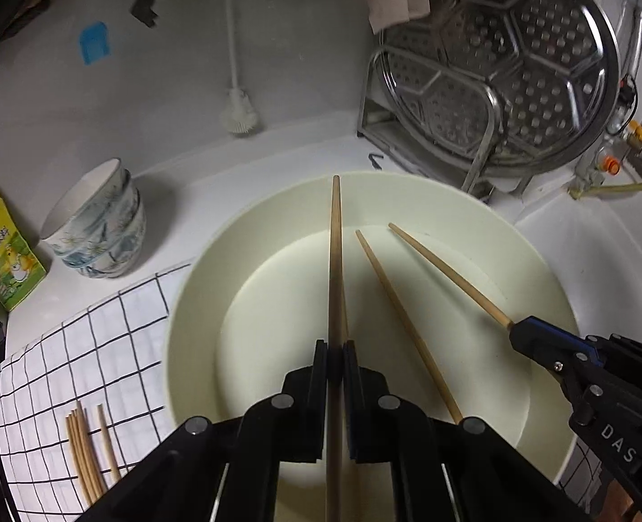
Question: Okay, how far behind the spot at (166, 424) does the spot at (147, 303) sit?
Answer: Relative to the camera, the spot at (147, 303) is deeper than the spot at (166, 424) by 5.3 cm.

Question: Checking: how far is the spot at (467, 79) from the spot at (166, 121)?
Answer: The straight-line distance between the spot at (467, 79) and the spot at (166, 121) is 34.1 cm.

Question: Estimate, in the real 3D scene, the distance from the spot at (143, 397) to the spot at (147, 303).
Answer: The Euclidean distance from the spot at (143, 397) to the spot at (147, 303) measures 8.7 cm.

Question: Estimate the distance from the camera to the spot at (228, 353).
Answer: The distance between the lens and the spot at (228, 353) is 18.6 cm.

